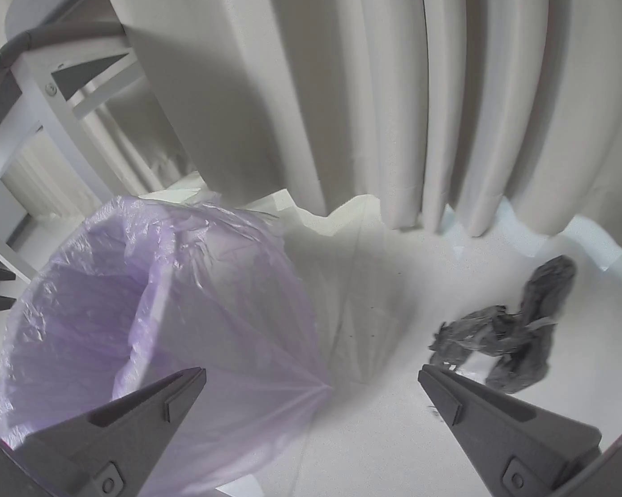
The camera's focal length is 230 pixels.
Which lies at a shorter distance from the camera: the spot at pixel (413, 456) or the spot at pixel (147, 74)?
spot at pixel (413, 456)
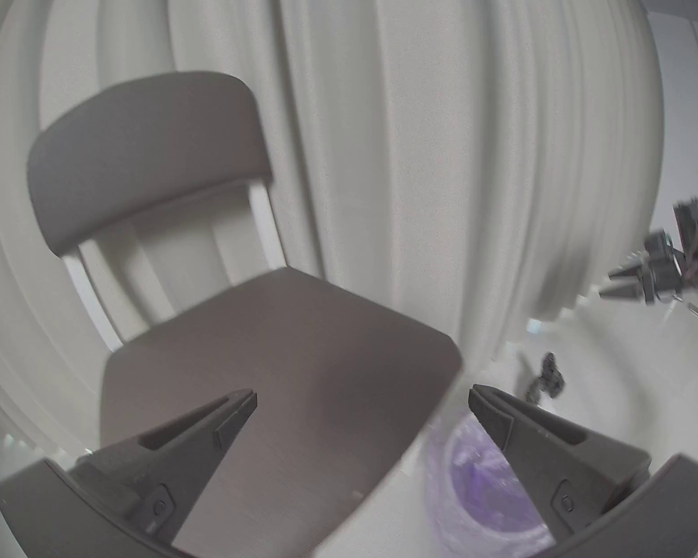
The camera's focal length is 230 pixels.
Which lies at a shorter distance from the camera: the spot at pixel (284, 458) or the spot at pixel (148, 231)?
spot at pixel (284, 458)
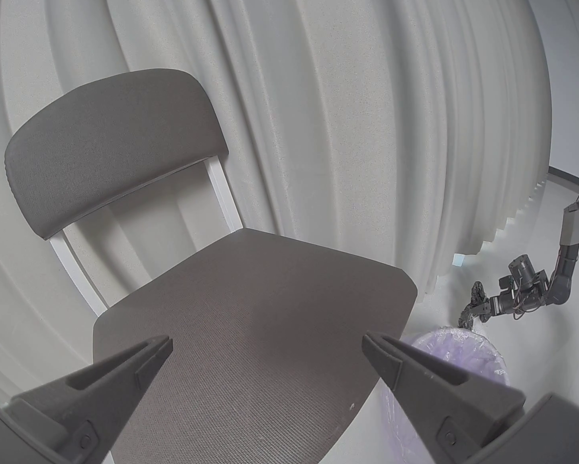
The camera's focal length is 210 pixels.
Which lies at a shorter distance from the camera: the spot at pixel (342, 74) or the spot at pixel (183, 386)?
spot at pixel (183, 386)
